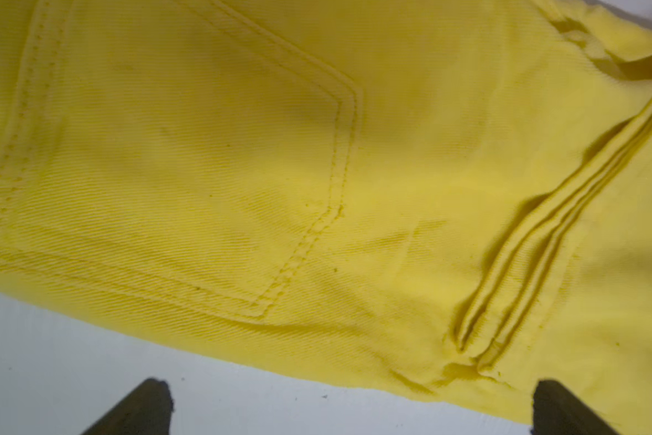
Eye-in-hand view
Question: In a straight line, how far is the thick hem at (x=570, y=214) from the fingertips? Tell me briefly.
Answer: That's about 17.4 cm.

